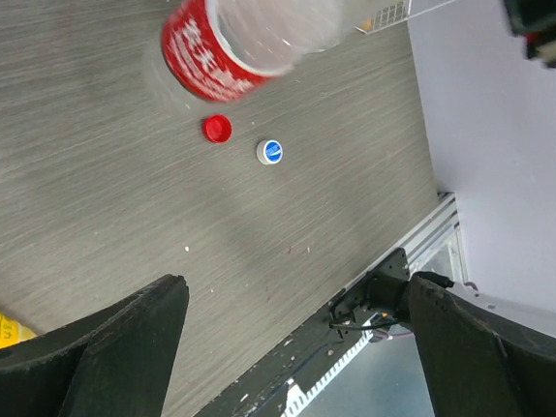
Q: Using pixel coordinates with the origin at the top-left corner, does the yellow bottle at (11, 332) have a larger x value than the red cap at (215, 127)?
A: no
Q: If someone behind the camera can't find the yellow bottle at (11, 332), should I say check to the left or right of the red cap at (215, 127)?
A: left
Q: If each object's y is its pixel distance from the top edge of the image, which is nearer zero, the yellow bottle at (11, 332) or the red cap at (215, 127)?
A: the red cap
